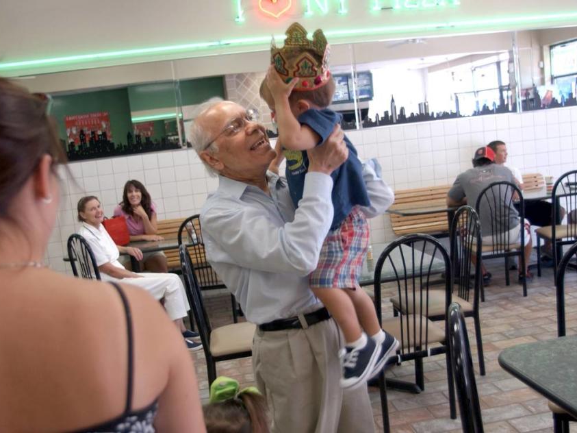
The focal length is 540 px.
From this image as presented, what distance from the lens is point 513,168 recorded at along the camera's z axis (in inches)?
219

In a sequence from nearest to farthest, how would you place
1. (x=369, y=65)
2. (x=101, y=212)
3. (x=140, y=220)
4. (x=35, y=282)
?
(x=35, y=282) → (x=101, y=212) → (x=140, y=220) → (x=369, y=65)

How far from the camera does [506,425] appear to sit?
2.47 meters

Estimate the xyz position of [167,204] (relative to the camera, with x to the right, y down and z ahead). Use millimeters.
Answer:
(-1283, -127, 5776)

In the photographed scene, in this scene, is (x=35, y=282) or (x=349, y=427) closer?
(x=35, y=282)

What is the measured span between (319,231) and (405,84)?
5.07m

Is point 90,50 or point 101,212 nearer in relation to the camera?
point 101,212

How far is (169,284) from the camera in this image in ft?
13.2

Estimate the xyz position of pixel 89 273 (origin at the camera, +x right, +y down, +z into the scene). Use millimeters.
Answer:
(-1333, 378, 3660)

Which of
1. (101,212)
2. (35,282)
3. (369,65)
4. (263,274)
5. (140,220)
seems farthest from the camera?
(369,65)

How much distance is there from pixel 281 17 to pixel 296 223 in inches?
192

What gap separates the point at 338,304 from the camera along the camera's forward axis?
1.50 meters

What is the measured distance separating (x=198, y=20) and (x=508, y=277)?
3.95 metres

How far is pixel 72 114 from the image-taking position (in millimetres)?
5704

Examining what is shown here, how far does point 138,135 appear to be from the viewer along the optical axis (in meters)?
5.79

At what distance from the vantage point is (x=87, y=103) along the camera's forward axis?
5709 millimetres

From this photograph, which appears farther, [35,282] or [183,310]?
[183,310]

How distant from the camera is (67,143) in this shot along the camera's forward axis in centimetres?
563

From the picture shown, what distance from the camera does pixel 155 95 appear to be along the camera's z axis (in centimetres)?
577

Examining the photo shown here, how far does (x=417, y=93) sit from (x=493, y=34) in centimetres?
112

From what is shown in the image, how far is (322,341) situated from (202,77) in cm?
474

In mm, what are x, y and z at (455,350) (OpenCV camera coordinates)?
(361, 289, 1170)

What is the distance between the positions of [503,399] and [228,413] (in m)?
1.93
